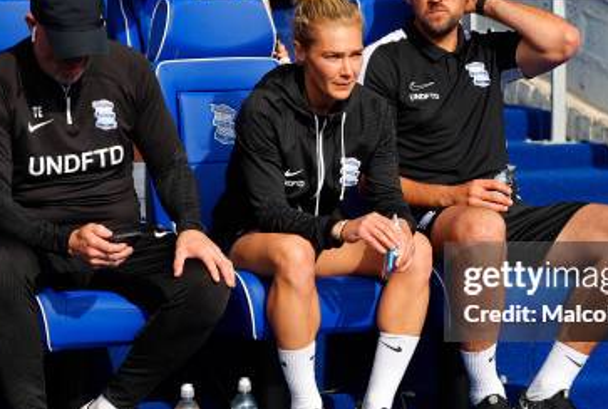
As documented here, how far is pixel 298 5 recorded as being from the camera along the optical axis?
10.7 m

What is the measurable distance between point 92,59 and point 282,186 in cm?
56

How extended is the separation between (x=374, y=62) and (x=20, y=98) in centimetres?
144

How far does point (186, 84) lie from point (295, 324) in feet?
4.37

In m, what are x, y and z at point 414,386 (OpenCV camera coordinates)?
(0.29, 0.48, 11.17)

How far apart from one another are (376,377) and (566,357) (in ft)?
1.92

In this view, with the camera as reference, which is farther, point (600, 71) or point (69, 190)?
point (600, 71)

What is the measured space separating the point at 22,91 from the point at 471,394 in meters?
1.39

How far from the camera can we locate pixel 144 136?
10.3 m

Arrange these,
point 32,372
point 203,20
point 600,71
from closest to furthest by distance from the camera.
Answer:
point 32,372 → point 203,20 → point 600,71

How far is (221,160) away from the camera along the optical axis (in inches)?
437

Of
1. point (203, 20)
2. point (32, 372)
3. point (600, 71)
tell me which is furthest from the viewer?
point (600, 71)

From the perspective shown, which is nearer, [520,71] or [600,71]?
[520,71]

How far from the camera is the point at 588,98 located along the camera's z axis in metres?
14.7

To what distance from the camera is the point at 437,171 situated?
1112cm

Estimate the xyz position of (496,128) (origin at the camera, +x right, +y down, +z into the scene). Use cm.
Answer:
(52, -20, 1129)

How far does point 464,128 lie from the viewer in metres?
11.2

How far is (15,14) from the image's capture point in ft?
36.1

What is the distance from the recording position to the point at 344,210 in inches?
429

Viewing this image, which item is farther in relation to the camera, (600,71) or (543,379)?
(600,71)

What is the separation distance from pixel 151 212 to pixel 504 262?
1.03 metres

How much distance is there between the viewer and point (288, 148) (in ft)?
34.2

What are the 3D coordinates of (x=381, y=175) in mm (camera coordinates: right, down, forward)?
(194, -74, 10615)
